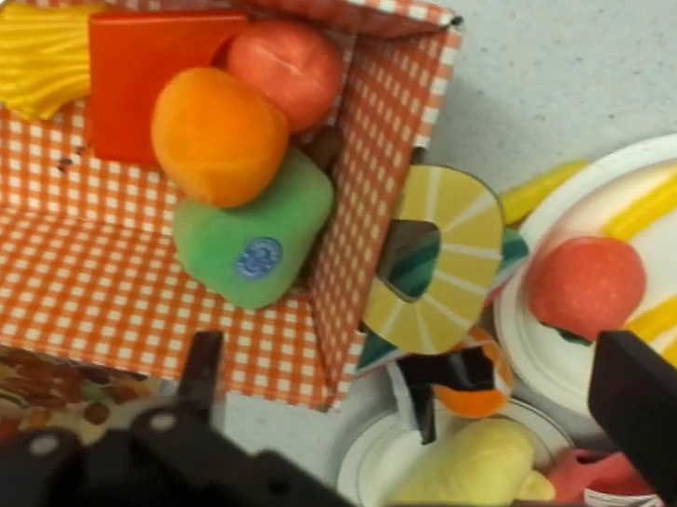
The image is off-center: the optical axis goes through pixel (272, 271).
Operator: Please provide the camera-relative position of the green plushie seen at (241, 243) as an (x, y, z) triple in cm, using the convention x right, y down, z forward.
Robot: (-1.3, -1.2, 31.0)
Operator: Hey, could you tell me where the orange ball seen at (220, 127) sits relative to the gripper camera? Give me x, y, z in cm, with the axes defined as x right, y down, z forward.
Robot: (-2.0, -5.5, 26.5)
